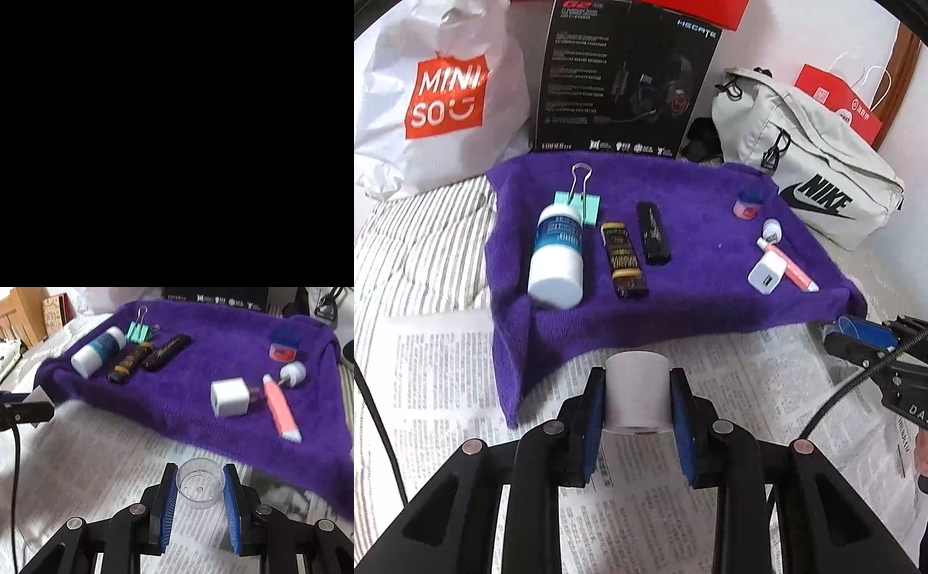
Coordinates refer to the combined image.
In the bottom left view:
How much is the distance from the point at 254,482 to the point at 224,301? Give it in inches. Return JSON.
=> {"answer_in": 13.1}
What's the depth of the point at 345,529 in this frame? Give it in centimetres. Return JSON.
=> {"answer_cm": 11.3}
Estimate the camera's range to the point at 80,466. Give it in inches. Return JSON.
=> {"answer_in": 7.2}
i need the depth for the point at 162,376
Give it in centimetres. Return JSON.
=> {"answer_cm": 23.4}
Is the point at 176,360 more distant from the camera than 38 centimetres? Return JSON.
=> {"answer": false}
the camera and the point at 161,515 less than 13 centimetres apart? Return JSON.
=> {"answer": true}
